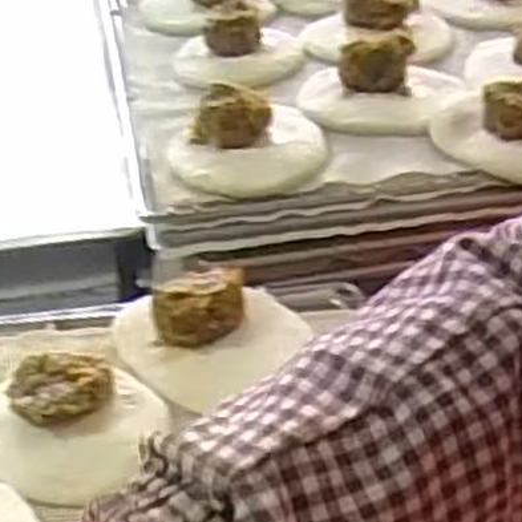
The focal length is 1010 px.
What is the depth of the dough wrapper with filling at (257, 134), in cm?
56.4
